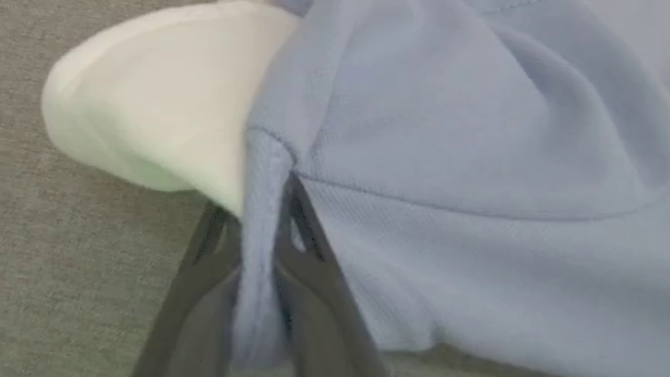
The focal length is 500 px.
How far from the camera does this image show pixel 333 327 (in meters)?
0.073

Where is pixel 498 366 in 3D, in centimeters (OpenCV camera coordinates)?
(4.3, 4.8, 14.8)

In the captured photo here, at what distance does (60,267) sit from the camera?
127 millimetres

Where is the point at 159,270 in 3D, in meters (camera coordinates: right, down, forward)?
(-0.048, 0.023, 0.133)

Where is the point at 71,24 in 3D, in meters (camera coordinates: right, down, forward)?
(-0.097, -0.061, 0.168)

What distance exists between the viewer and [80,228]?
13.3cm

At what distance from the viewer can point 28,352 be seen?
0.116 metres

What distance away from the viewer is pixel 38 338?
11.8cm

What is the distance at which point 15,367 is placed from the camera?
113 mm

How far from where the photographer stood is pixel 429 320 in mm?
129

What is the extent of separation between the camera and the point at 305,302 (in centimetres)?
7.8

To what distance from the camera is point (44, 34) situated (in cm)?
16.2
